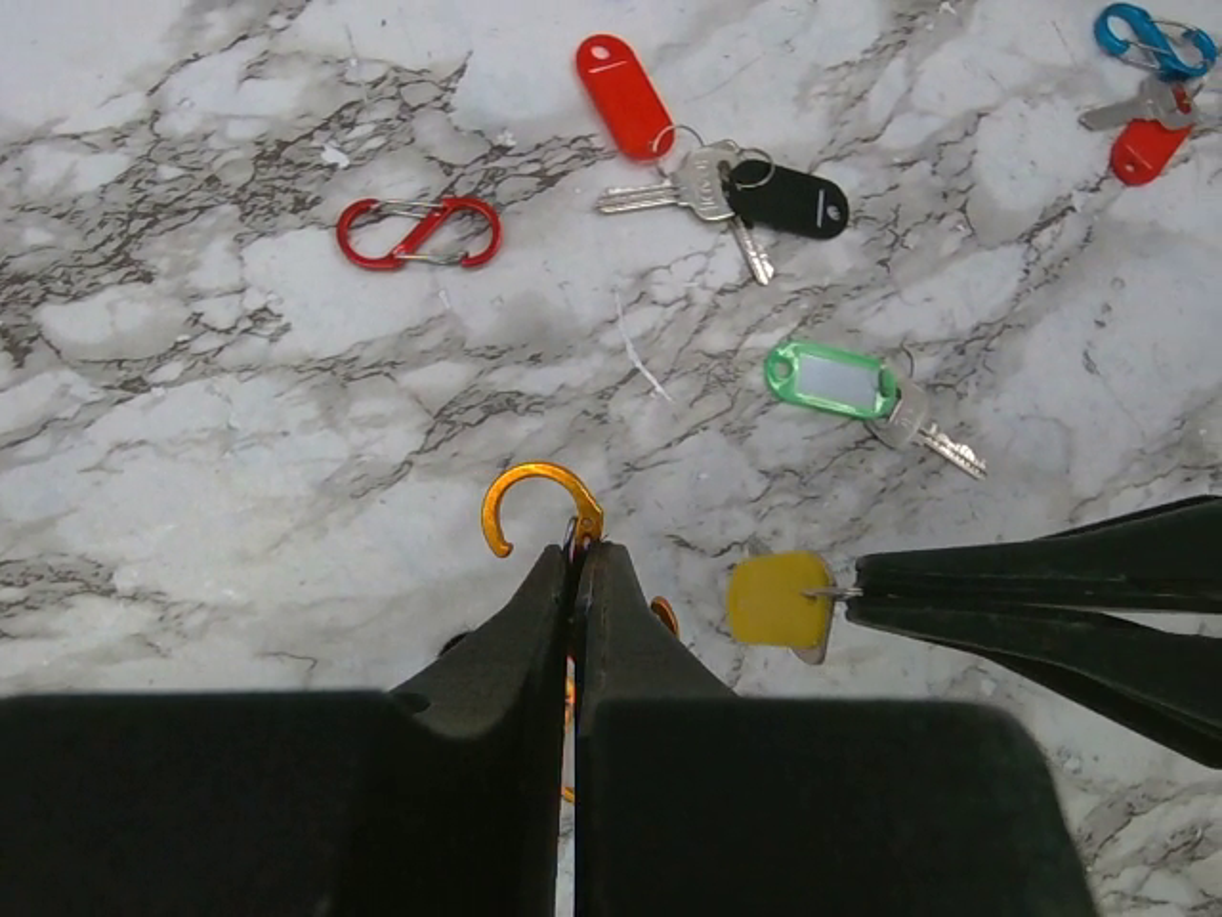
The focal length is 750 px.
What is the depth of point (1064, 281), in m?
0.29
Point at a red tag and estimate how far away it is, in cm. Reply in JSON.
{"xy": [627, 92], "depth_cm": 25.5}
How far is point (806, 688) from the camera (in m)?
0.26
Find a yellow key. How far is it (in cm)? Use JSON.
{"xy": [779, 598], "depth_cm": 17.1}
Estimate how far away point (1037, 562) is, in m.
0.13
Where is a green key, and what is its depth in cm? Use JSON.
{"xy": [835, 377], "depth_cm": 26.5}
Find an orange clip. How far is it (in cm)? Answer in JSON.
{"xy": [537, 501], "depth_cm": 24.3}
